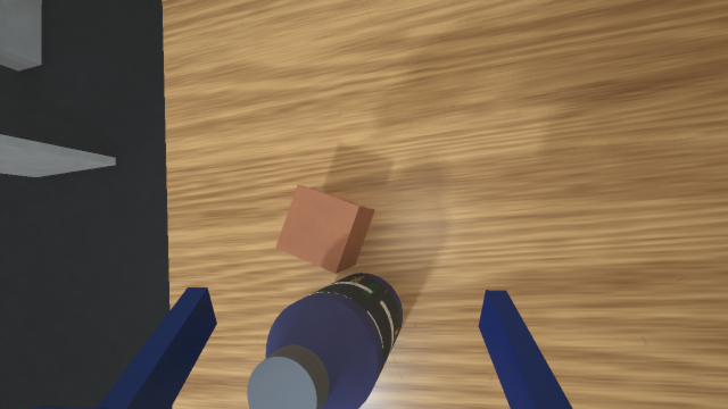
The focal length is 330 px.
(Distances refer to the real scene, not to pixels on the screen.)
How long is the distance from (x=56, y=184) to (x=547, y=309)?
195.0 centimetres

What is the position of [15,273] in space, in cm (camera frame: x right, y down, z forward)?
(-158.5, 31.3, 149.4)

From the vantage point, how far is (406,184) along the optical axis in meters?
0.246

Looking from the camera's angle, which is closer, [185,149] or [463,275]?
[463,275]

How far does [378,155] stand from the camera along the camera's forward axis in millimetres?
253

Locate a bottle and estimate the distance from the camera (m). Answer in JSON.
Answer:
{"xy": [329, 347], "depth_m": 0.145}

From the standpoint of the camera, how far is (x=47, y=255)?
145.0cm

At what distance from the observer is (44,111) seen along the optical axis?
150.9 centimetres

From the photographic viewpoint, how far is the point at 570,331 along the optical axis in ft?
0.701

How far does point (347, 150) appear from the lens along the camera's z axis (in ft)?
0.853

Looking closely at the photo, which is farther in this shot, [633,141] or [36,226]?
[36,226]

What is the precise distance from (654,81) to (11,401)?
7.672 feet

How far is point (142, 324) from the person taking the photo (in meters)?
1.297

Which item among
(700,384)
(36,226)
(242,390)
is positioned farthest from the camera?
(36,226)

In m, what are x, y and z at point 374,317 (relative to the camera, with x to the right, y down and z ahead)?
(0.006, 0.060, 0.175)

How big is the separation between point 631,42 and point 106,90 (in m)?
1.809

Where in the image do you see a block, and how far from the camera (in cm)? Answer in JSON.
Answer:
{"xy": [324, 228], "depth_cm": 21.2}

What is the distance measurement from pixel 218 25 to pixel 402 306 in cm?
29.2

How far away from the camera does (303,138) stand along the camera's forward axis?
0.888 feet
